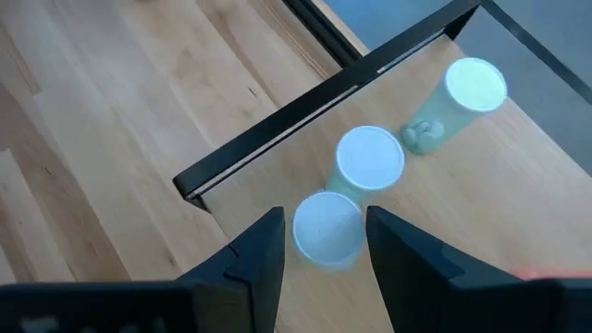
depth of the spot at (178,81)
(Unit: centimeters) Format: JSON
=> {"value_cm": 35.2}
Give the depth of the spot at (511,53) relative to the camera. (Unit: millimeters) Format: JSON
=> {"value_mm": 1261}
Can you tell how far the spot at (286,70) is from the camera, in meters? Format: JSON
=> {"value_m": 0.361}
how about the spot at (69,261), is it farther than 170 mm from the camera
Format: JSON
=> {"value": true}
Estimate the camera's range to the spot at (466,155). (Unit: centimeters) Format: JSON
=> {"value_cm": 18.3}
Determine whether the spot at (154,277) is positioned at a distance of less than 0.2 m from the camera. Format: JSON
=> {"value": false}
